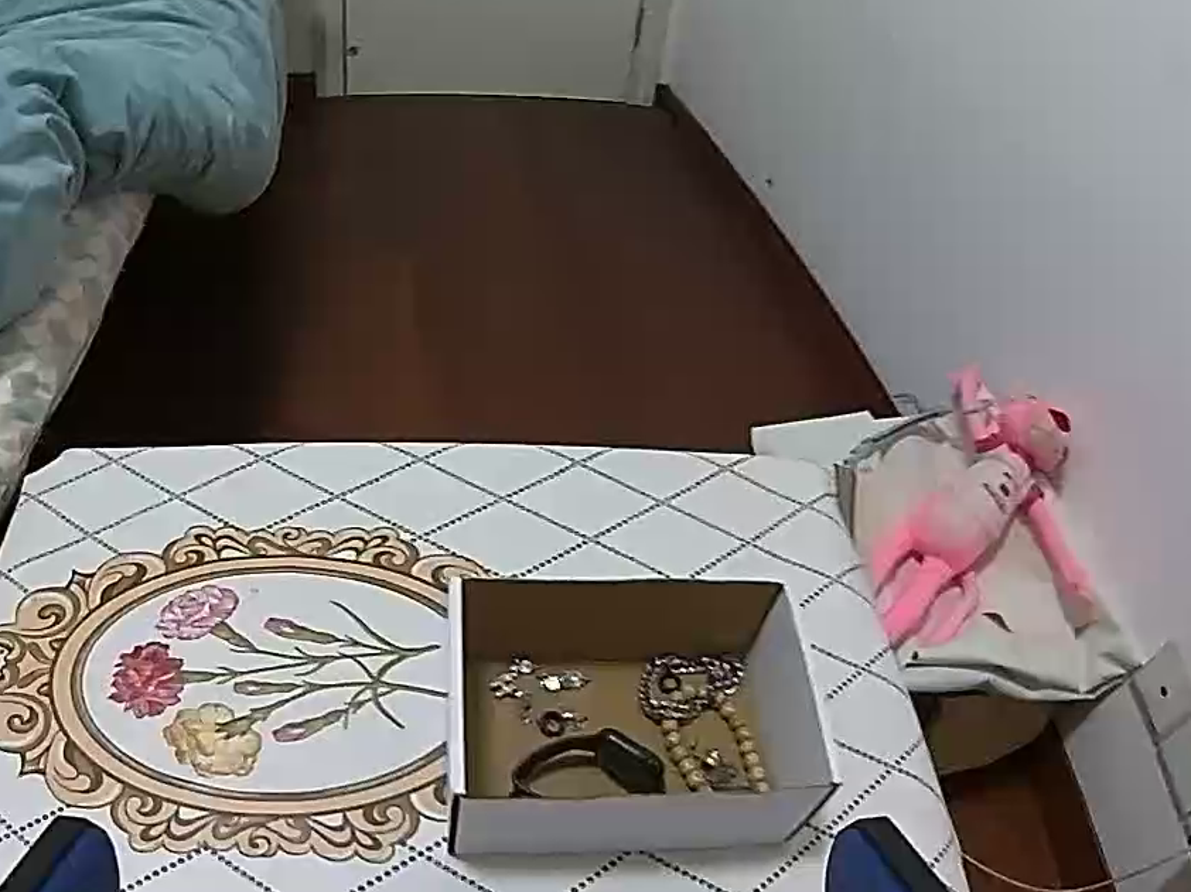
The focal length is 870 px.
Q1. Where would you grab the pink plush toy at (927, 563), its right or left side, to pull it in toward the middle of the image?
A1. left

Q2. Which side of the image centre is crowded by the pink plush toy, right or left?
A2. right

